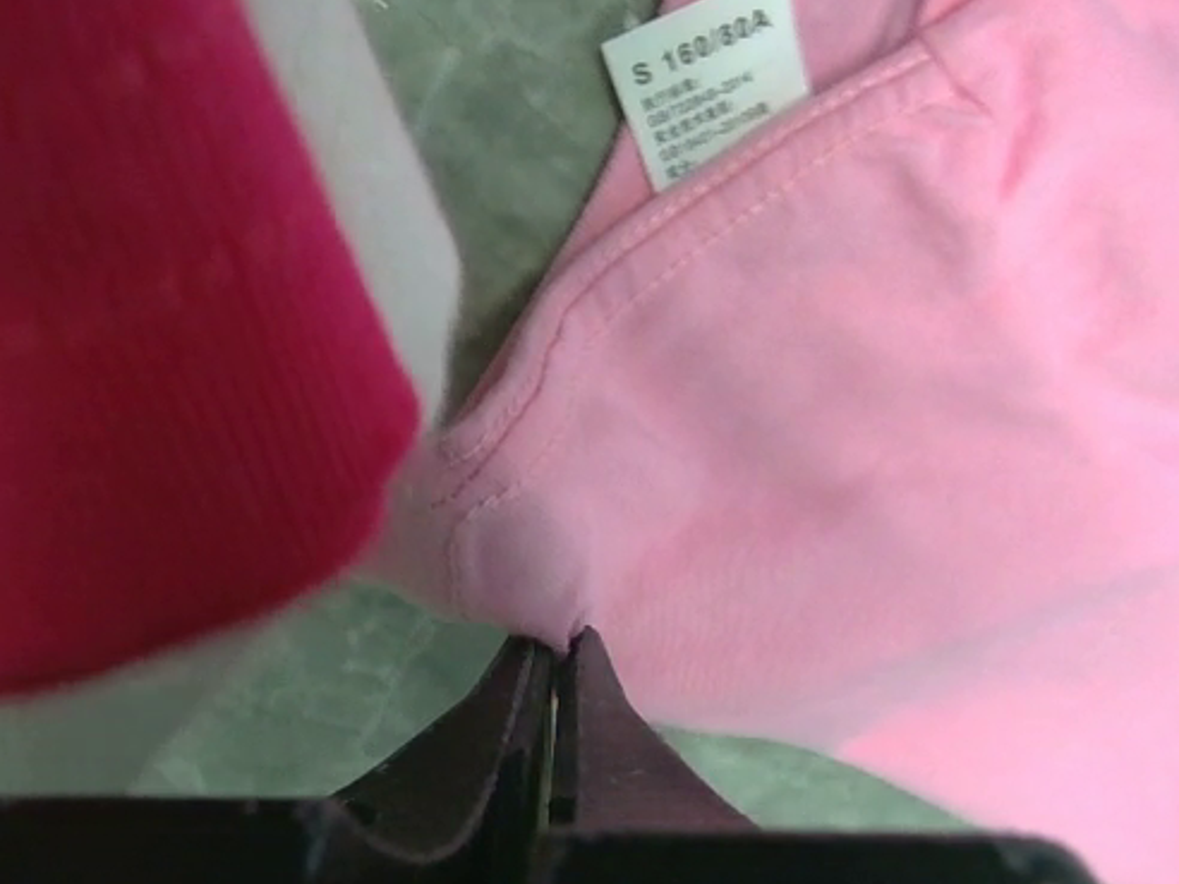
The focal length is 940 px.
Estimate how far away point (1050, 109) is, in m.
0.164
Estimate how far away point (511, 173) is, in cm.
14.5
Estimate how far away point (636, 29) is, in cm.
13.9
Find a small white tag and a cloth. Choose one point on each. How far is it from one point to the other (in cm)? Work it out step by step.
Small white tag: at (703, 73), depth ≈ 14.5 cm
Cloth: at (930, 442), depth ≈ 18.5 cm
Offset across the image ≈ 7.3 cm
Depth offset = 18.5 − 14.5 = 4.0 cm
Straight-line distance = √(offset across the image² + depth offset²) = √(7.3² + 4.0²) = 8.3 cm
